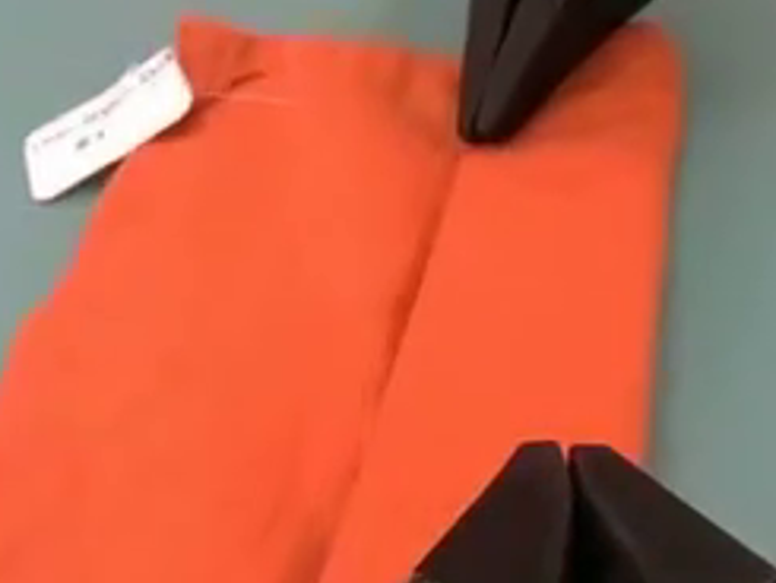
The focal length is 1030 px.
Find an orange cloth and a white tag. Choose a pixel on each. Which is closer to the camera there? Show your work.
Orange cloth: at (349, 308), depth ≈ 25.7 cm
White tag: at (137, 106), depth ≈ 31.3 cm
Depths: 25.7 < 31.3
Closer: orange cloth
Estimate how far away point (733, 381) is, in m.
0.255
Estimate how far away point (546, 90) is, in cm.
28.7
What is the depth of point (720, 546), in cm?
8.1
